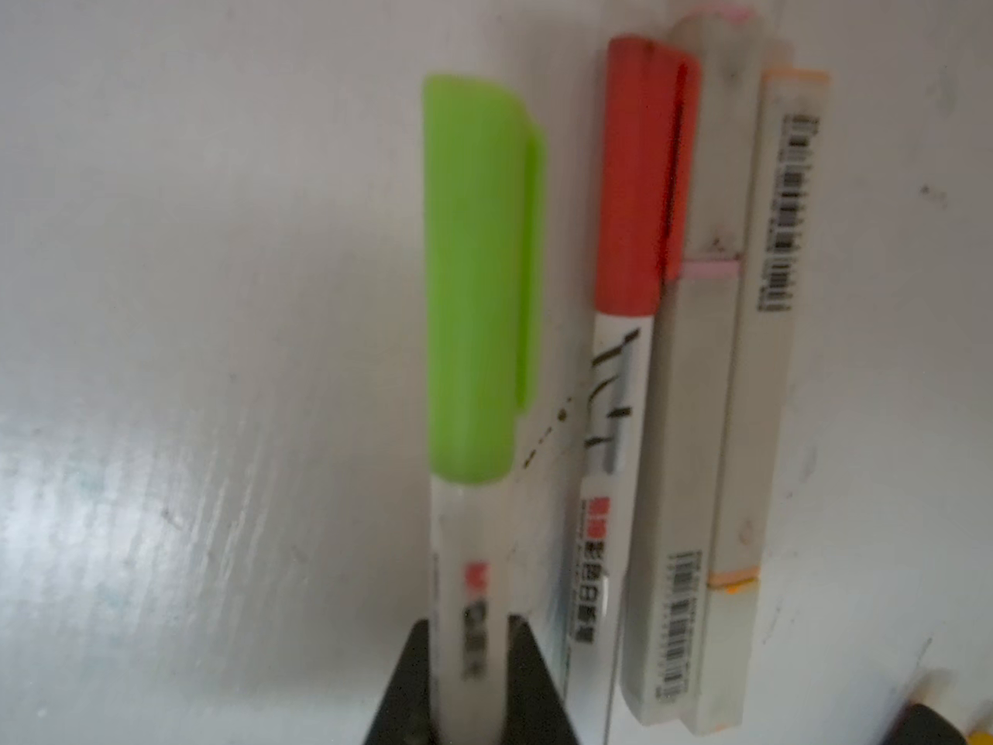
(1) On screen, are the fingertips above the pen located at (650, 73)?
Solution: No
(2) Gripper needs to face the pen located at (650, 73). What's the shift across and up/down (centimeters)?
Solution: Right 3.0 centimetres / up 8.7 centimetres
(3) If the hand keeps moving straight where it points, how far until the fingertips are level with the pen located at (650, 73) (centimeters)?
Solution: 3.0 centimetres
